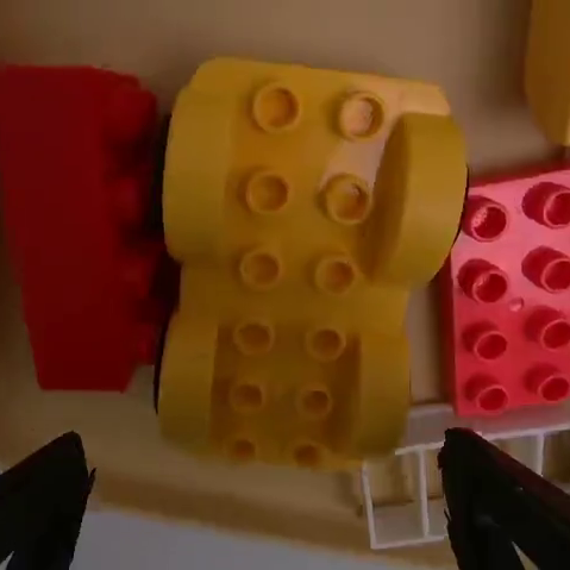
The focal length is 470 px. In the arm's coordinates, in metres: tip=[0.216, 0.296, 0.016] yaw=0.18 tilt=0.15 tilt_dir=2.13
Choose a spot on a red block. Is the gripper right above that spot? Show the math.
Red block: at (64, 226)
Where the gripper would land: (269, 412)
Offset right in the picture ≈ -0.038 m
Offset up in the picture ≈ 0.047 m
Picture right, in the arm's axes = (cos(yaw), sin(yaw)) = (cos(0.18), sin(0.18)) = (0.984, 0.179)
Picture up, in the arm's axes = (-sin(yaw), cos(yaw)) = (-0.179, 0.984)
Move = offset right × picture right + offset up × picture up = -0.038 × (0.984, 0.179) + 0.047 × (-0.179, 0.984) = (-0.046, 0.039) m
Target = tip + move = (0.216, 0.296) + (-0.046, 0.039) = (0.170, 0.335) m
Length of the move = √((-0.046)² + 0.039²) = 0.060 m
Lined up (within 0.02 m)? 0.060 ≥ 0.02, so no
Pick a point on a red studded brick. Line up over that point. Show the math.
Red studded brick: at (521, 290)
Where the gripper would land: (269, 412)
Offset right in the picture ≈ 0.062 m
Offset up in the picture ≈ 0.026 m
Picture right, in the arm's axes = (cos(yaw), sin(yaw)) = (cos(0.18), sin(0.18)) = (0.984, 0.179)
Picture up, in the arm's axes = (-sin(yaw), cos(yaw)) = (-0.179, 0.984)
Move = offset right × picture right + offset up × picture up = 0.062 × (0.984, 0.179) + 0.026 × (-0.179, 0.984) = (0.056, 0.037) m
Target = tip + move = (0.216, 0.296) + (0.056, 0.037) = (0.272, 0.333) m
Length of the move = √(0.056² + 0.037²) = 0.067 m
Lined up before the move (within 0.02 m)? 0.067 ≥ 0.02, so no
